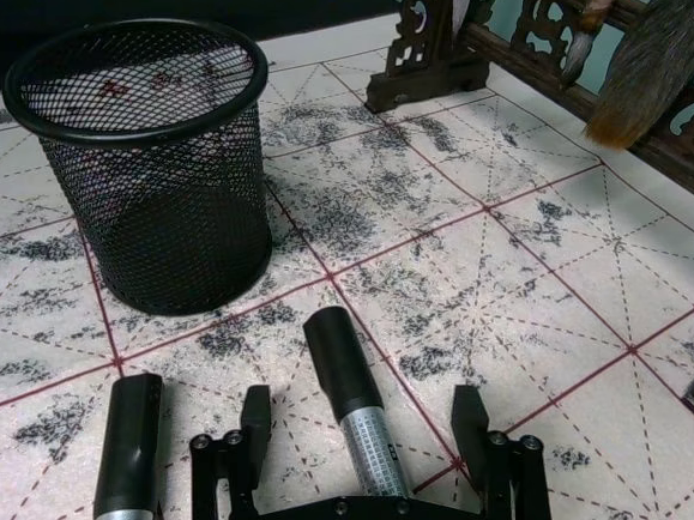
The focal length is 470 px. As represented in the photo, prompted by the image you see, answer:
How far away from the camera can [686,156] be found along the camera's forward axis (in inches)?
8.28

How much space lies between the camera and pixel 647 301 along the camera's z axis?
23.2 centimetres

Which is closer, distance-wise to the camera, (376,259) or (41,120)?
(41,120)

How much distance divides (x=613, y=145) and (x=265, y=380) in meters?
0.19

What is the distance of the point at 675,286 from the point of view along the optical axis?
0.24m

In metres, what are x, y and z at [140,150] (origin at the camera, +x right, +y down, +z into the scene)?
(-0.065, -0.034, 0.146)

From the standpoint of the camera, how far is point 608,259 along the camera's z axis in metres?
0.25

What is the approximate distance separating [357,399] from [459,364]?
55 mm

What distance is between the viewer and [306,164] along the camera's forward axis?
288 millimetres

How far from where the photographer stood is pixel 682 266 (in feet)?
0.81

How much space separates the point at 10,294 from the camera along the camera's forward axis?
212 mm

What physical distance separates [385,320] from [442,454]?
6.2 cm

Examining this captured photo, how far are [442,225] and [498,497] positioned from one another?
6.19 inches

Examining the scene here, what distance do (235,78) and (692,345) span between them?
9.30 inches

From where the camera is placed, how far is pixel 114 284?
20.8cm

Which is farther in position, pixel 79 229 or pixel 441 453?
pixel 79 229

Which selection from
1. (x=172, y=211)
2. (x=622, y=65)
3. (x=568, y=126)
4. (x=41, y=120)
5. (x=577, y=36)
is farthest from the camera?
(x=568, y=126)

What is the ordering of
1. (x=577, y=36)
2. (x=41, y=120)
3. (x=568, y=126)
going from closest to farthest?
(x=41, y=120) → (x=577, y=36) → (x=568, y=126)

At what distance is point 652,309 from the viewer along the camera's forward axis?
228 millimetres

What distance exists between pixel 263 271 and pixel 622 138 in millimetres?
175

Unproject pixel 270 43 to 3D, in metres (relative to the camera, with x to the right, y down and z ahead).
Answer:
(-0.065, -0.183, 0.393)

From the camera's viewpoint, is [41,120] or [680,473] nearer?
[41,120]

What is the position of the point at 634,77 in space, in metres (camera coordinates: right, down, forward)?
(0.116, -0.074, 0.189)
